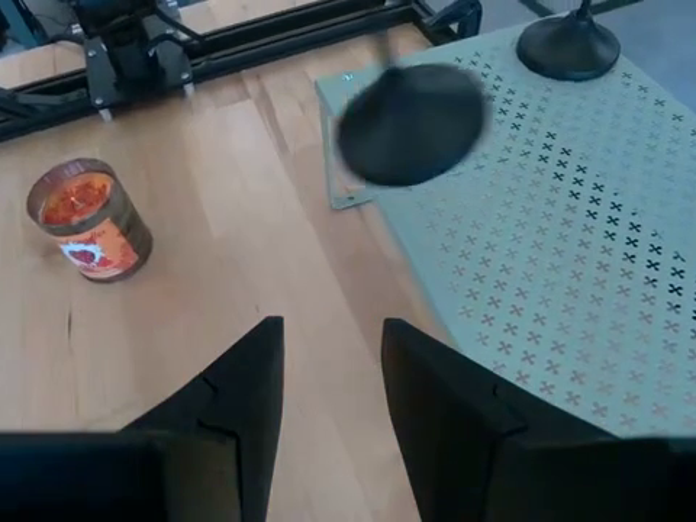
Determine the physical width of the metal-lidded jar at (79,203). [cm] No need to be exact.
It measures about 7 cm.
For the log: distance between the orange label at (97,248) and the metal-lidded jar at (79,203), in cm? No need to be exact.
About 4 cm apart.
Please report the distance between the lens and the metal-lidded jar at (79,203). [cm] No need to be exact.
The camera is 38 cm from the metal-lidded jar at (79,203).
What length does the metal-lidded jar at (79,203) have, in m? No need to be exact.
I'd put the metal-lidded jar at (79,203) at 0.11 m.
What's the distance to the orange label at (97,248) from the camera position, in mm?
Its depth is about 398 mm.
